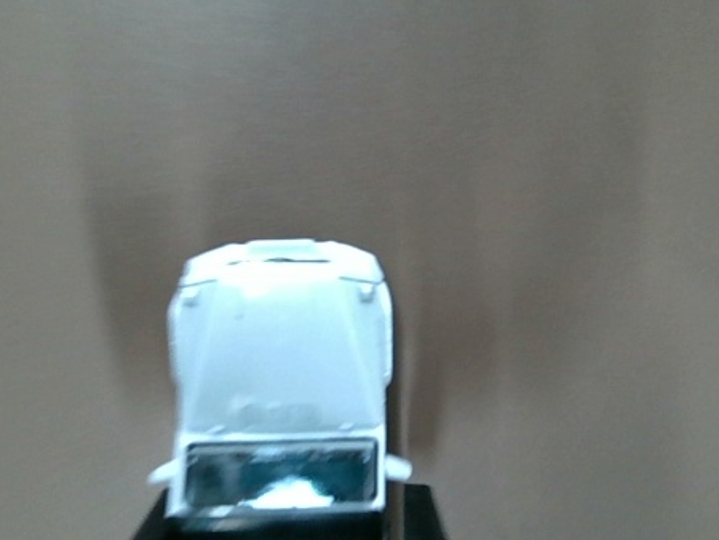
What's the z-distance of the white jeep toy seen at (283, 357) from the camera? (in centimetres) 13.5 centimetres.
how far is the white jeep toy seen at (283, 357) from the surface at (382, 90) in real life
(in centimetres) 6.7 centimetres.
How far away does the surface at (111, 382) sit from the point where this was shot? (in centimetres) 15.5 centimetres.
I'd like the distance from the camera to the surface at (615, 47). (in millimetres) 150 millimetres.
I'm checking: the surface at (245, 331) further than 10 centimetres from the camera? Yes.
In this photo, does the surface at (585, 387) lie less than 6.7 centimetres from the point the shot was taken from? No.
